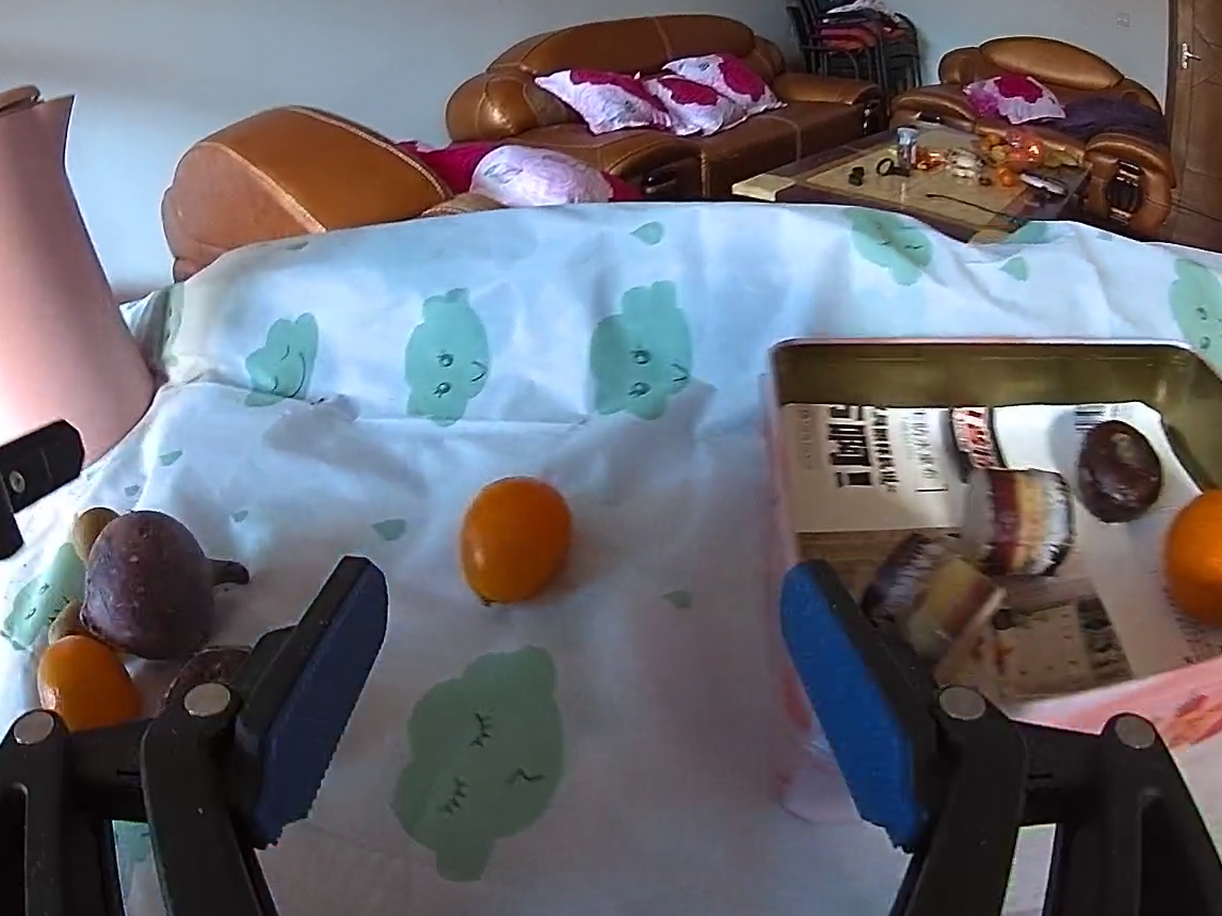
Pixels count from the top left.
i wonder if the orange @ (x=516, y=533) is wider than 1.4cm yes
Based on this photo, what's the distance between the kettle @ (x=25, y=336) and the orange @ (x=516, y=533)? 0.296m
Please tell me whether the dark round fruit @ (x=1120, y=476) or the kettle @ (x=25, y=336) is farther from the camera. the kettle
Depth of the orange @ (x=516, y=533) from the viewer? 0.191m
